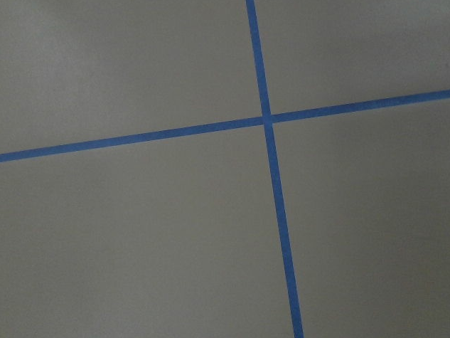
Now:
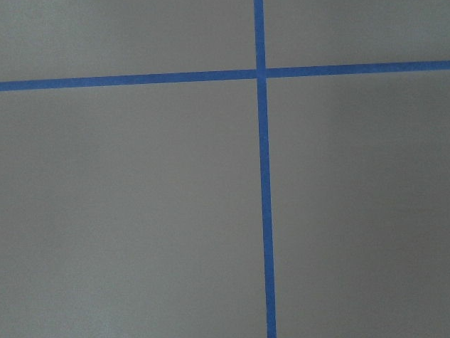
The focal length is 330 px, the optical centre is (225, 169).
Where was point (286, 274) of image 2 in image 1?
[313, 313]
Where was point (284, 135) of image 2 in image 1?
[295, 175]
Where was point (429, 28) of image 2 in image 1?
[421, 62]
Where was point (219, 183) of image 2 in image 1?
[237, 226]
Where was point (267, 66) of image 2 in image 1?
[272, 112]
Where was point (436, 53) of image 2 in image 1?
[432, 84]
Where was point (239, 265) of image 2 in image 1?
[265, 308]
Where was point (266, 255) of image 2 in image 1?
[290, 296]
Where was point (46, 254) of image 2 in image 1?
[76, 309]
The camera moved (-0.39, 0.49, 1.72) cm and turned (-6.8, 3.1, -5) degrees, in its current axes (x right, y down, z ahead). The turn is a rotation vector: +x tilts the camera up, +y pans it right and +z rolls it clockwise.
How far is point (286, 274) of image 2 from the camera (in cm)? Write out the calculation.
In image 1: (313, 313)
Lens distortion: small
Corrected for the turn = (313, 313) rotated by (6.8, -3.1, 5) degrees = (280, 273)
Parallax in x = 280 - 286 = -6 px, too small to triangulate
Depth by eye ≈ 35.7 cm
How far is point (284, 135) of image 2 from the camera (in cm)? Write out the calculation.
In image 1: (295, 175)
Lens distortion: small
Corrected for the turn = (295, 175) rotated by (6.8, -3.1, 5) degrees = (278, 141)
Parallax in x = 278 - 284 = -6 px, too small to triangulate
Depth by eye ≈ 35.5 cm
